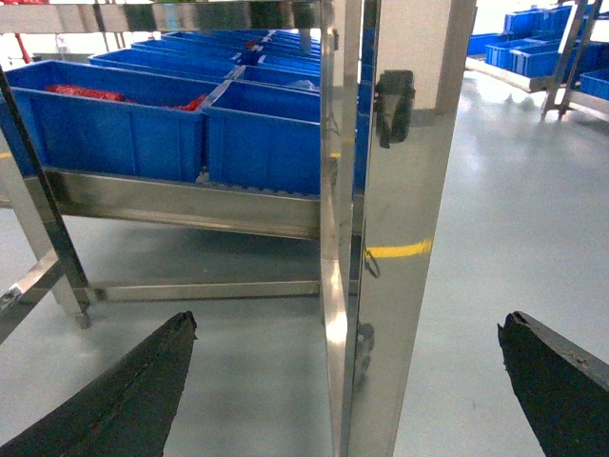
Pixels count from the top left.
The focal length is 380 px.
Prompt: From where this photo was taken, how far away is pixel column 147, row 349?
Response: About 8.4 cm.

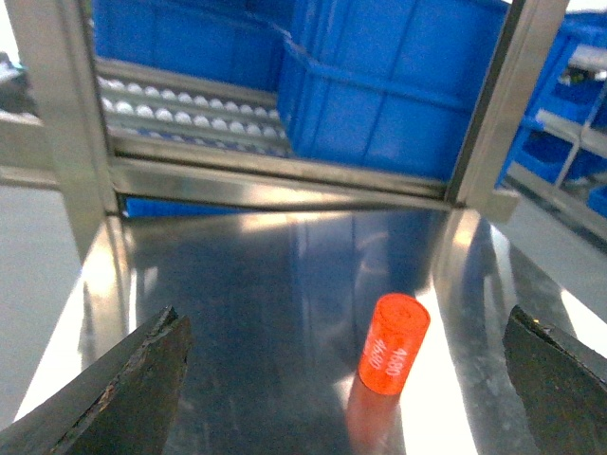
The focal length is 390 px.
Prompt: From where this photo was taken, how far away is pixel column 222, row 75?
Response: About 102.6 cm.

